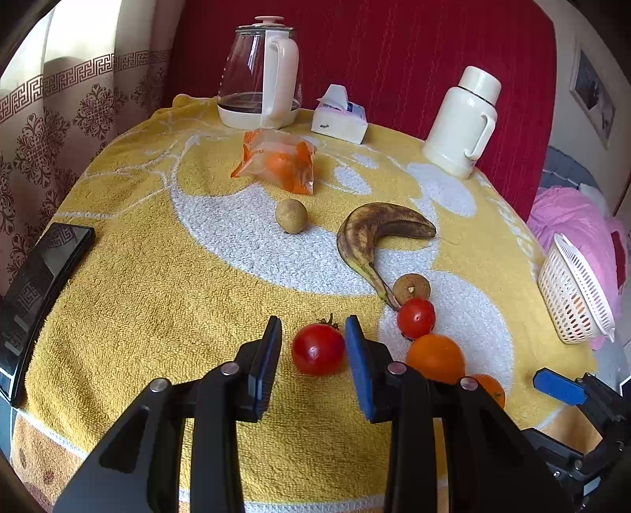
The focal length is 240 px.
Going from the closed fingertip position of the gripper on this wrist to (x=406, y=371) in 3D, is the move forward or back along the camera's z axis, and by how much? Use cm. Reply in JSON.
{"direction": "back", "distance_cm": 5.6}

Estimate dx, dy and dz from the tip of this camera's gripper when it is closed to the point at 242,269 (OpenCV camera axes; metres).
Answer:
(-0.049, -0.028, 0.034)

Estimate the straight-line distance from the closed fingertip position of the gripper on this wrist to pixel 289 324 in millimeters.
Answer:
21

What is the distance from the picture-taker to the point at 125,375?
0.092 m

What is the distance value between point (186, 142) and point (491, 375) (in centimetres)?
41.3

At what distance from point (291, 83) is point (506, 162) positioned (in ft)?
3.427

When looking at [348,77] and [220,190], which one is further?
[348,77]

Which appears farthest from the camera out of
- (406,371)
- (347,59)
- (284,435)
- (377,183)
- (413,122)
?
(413,122)

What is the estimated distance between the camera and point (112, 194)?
0.183 m

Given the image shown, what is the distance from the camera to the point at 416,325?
140mm

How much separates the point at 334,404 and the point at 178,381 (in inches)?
3.31

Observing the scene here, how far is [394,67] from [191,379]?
95.6cm

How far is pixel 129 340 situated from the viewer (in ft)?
0.348

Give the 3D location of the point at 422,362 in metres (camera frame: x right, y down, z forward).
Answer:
(0.061, 0.056, 0.117)

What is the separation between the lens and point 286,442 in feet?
0.310

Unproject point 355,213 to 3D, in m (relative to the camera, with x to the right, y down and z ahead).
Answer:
(0.035, -0.039, 0.196)

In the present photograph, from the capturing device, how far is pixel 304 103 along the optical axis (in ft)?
2.272

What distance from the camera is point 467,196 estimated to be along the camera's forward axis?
13.56 inches

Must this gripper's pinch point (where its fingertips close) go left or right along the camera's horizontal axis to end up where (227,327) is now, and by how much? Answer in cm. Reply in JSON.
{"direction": "left", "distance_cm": 5.0}

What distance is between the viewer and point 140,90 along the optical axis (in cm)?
44.1

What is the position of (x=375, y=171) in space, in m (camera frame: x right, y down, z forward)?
(0.085, -0.120, 0.304)

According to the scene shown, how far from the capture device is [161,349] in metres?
0.110

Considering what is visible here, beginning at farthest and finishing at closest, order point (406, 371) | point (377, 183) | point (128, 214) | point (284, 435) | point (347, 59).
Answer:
point (347, 59)
point (377, 183)
point (128, 214)
point (284, 435)
point (406, 371)

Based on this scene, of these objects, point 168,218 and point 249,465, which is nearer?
point 249,465

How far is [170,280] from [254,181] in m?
0.140

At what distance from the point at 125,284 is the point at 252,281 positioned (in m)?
0.093

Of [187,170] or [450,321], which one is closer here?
[450,321]
